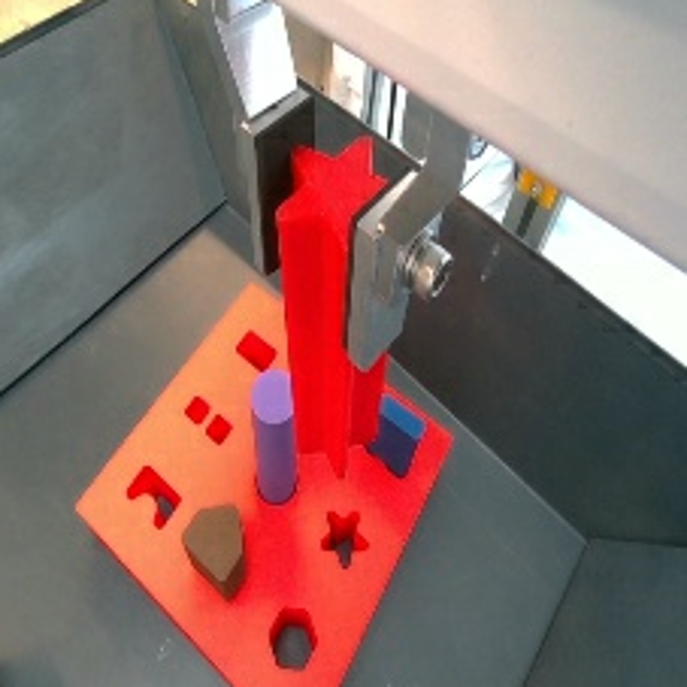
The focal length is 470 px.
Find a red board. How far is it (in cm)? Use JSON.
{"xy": [195, 443], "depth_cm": 40.7}
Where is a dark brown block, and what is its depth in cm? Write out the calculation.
Location: (213, 540)
Opposite edges: (188, 556), (242, 550)
Size in the image = √((242 − 188)² + (556 − 550)²) = 54 px
Real size ≈ 3.7 cm
Distance = focal length × real size ÷ size in the image = 470 × 3.7 ÷ 54 = 32.2 cm
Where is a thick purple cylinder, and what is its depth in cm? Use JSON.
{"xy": [273, 422], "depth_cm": 30.4}
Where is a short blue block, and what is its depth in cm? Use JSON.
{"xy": [401, 431], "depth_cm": 36.5}
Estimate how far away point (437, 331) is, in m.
0.457
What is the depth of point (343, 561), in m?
0.406
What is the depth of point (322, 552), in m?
0.372
